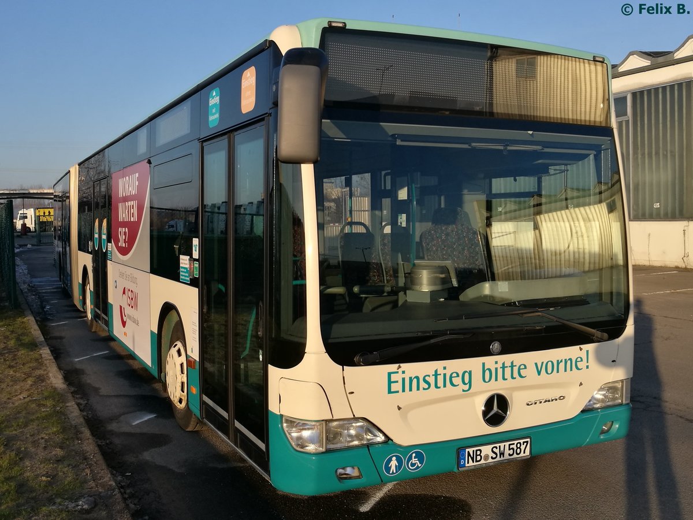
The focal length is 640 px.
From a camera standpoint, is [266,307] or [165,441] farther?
[165,441]

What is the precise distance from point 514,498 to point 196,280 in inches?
107

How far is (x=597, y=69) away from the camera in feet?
14.0

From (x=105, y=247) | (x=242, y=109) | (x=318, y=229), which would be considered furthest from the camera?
(x=105, y=247)

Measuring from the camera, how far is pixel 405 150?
3.63m

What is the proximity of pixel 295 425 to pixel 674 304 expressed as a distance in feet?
39.7

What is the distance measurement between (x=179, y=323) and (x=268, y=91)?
2483 mm

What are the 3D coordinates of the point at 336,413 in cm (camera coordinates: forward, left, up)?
(337, 5, -80)

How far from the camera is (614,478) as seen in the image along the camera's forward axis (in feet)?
14.9

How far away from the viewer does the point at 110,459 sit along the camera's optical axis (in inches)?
200

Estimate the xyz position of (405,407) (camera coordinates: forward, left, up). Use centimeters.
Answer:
(352, -32, -80)

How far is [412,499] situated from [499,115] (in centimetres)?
250

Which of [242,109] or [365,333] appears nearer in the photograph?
[365,333]

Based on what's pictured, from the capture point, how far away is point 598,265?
13.5 ft

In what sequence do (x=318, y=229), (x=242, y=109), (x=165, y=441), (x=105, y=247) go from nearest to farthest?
(x=318, y=229), (x=242, y=109), (x=165, y=441), (x=105, y=247)

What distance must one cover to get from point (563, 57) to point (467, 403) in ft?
7.51

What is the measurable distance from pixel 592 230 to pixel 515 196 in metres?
0.58

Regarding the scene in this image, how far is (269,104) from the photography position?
144 inches

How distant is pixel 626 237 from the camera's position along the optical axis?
13.7 feet

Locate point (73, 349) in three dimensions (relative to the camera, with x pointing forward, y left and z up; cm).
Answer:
(947, 402, -132)

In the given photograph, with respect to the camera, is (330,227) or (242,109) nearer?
(330,227)

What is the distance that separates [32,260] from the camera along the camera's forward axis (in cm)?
3108

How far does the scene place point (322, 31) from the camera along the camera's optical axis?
350 centimetres
